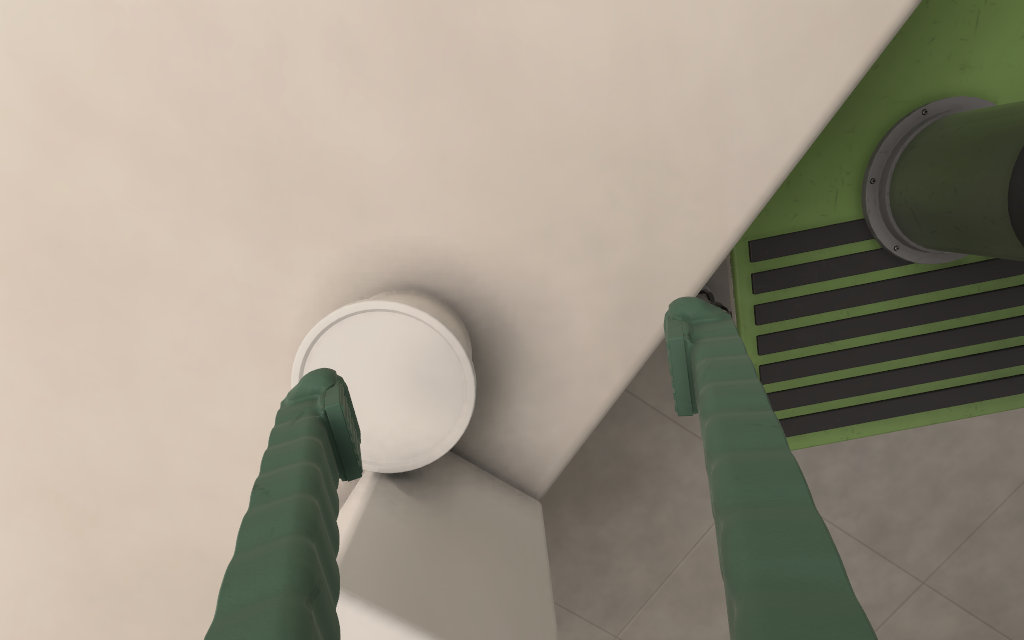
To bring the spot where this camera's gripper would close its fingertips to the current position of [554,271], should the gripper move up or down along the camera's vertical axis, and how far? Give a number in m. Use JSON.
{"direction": "up", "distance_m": 0.061}

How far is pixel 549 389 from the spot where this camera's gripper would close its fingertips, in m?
0.176

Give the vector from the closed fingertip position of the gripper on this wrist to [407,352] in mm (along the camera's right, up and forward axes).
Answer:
(-63, 5, 80)

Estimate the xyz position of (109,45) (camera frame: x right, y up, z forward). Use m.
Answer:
(-0.268, 0.183, 0.339)

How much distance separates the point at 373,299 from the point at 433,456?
0.352 ft

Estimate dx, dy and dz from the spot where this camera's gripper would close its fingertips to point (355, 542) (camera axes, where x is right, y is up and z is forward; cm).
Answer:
(-8.1, -9.2, 3.4)

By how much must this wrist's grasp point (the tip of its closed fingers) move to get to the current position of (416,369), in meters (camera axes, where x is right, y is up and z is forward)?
(-0.058, -0.006, 0.082)

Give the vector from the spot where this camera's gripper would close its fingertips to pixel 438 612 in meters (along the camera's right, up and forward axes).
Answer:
(-0.036, -0.123, 0.026)

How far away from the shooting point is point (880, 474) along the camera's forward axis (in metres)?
1.305

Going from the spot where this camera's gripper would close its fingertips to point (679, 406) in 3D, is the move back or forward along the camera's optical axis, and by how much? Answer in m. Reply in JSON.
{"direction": "back", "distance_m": 0.038}

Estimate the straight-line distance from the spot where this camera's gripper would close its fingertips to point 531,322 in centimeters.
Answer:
16.0

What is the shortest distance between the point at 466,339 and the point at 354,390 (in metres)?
0.086

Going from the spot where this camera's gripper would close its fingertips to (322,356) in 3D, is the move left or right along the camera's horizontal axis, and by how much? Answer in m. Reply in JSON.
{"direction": "left", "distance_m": 0.115}

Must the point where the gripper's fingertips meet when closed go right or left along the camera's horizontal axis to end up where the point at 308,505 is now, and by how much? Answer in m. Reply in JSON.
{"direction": "left", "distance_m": 0.050}

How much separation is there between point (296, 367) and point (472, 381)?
0.108 metres

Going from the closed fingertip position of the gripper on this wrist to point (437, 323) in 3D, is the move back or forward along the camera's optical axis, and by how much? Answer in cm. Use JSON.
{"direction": "forward", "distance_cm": 7.4}

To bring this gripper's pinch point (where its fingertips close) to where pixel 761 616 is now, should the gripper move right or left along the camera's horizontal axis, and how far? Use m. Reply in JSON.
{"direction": "right", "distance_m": 0.037}

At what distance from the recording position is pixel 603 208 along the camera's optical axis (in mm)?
370

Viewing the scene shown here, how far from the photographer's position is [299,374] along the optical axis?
0.312m

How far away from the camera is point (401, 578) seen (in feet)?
0.865
